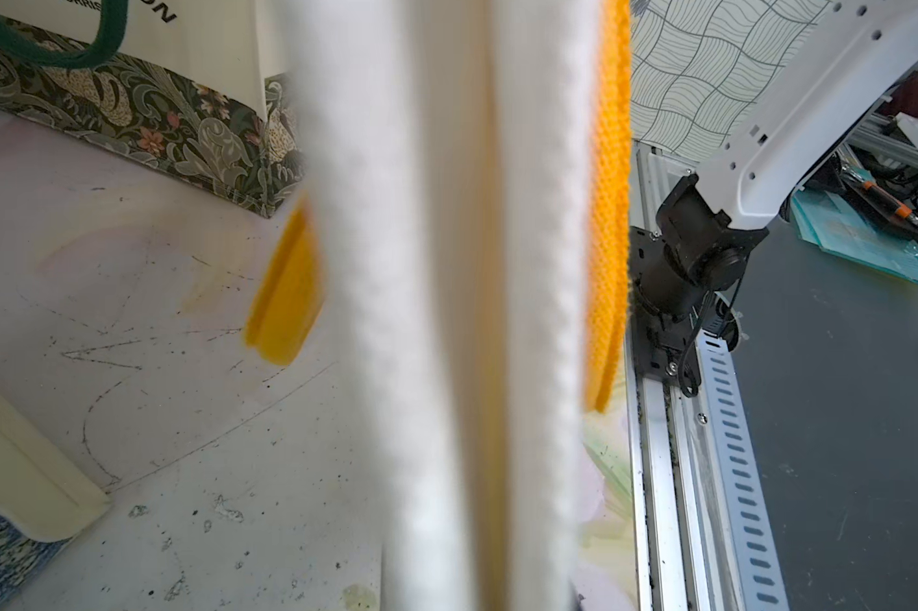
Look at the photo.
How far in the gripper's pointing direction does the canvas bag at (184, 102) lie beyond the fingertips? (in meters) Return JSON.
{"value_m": 0.333}
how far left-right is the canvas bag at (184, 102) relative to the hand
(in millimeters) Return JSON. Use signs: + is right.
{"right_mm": -279}
